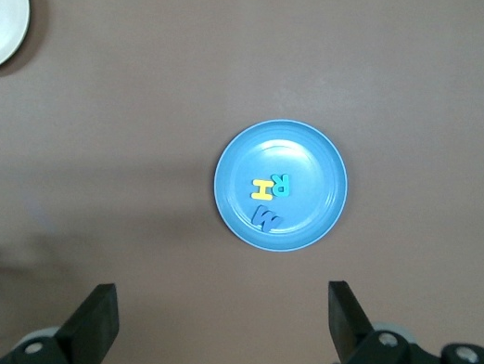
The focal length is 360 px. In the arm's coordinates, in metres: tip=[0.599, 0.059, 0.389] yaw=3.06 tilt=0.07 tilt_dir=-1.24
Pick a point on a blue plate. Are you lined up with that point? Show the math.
Blue plate: pixel (281, 174)
Going straight down, the gripper lands at: (245, 181)
Offset right in the image: about 0.055 m
Offset up in the image: about 0.011 m
Image right, in the arm's axes = (cos(yaw), sin(yaw)) = (cos(3.06), sin(3.06)) = (-0.997, 0.082)
Image up, in the arm's axes = (-sin(yaw), cos(yaw)) = (-0.082, -0.997)
Move = offset right * image right + offset up * image up = 0.055 * (-0.997, 0.082) + 0.011 * (-0.082, -0.997) = (-0.056, -0.006) m
Target = tip + move = (0.599, 0.059) + (-0.056, -0.006) = (0.543, 0.053) m
Distance to move = sqrt((-0.056)^2 + (-0.006)^2) = 0.056 m
Lined up (within 0.02 m)? 0.056 >= 0.02, so no
